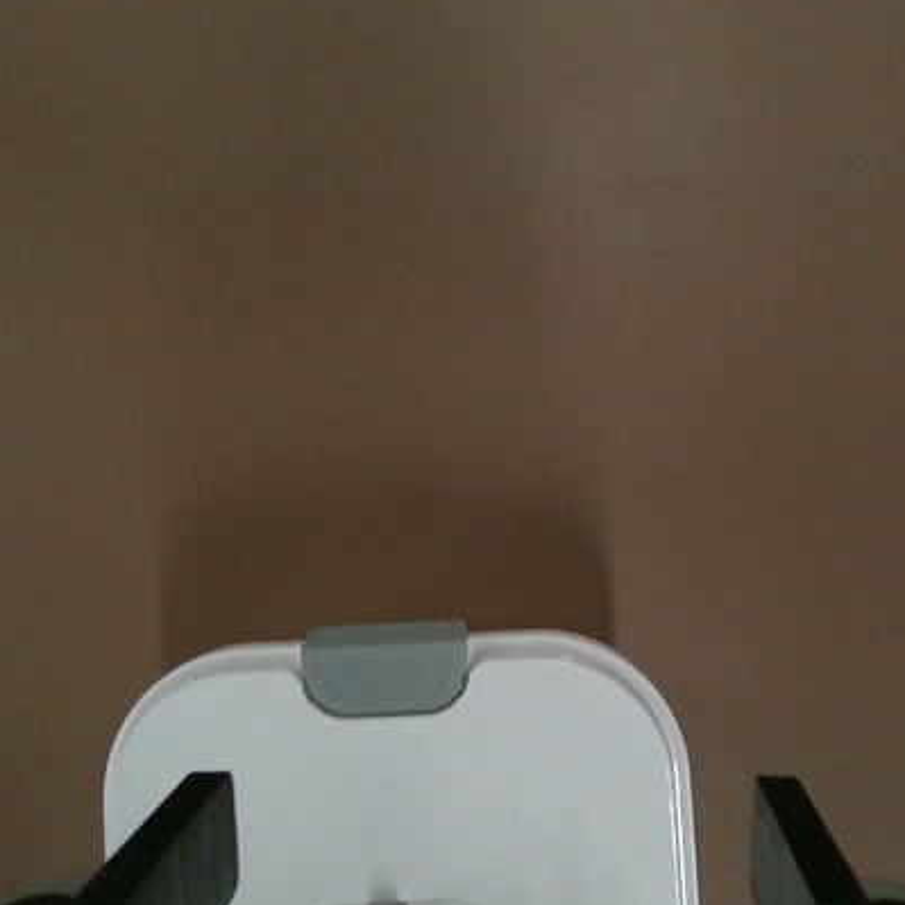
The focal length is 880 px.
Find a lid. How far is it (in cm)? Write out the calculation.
Pixel: (463, 808)
Opposite edges: (105, 824), (690, 824)
Size in pixels = 690 - 105 = 585 px
Real size ≈ 23.4 cm
Distance = focal length · real size / size in pixels = 880 · 23.4 / 585 = 35.2 cm
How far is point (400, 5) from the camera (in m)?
0.51
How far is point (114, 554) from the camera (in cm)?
50.4
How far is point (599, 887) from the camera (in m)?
0.35
